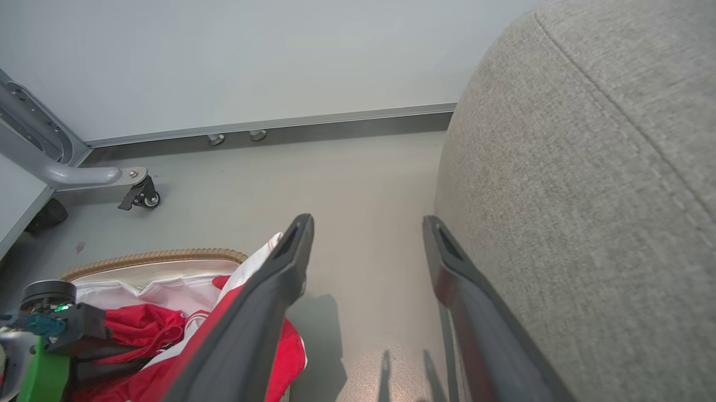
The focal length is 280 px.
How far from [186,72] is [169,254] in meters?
0.35

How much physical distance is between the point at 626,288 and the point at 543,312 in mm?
32

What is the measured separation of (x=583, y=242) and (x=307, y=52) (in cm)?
47.3

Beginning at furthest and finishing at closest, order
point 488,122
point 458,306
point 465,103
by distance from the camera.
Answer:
point 465,103
point 488,122
point 458,306

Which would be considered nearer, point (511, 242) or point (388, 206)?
point (511, 242)

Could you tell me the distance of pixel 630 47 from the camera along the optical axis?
0.376 ft

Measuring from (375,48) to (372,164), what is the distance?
0.21 m

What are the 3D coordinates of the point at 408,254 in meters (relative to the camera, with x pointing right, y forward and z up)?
(0.078, 0.423, -0.086)

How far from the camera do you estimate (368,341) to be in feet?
1.17

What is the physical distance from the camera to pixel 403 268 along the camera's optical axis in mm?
411

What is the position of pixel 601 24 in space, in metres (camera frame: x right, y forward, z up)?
(0.124, 0.132, 0.089)

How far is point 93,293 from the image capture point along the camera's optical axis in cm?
31.2

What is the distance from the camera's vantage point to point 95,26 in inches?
16.37

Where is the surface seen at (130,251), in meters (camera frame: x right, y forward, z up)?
(-0.429, 0.504, -0.099)

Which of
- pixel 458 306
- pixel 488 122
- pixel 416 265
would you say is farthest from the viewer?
pixel 416 265

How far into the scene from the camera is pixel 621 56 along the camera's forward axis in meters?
0.12

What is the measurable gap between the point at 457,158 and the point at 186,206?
54.8 cm

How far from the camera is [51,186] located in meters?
0.52

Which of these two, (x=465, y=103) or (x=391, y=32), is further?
(x=391, y=32)

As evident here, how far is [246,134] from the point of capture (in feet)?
2.21

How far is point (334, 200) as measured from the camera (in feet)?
1.67

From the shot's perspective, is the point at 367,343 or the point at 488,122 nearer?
the point at 488,122

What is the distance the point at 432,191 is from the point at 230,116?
0.43 metres
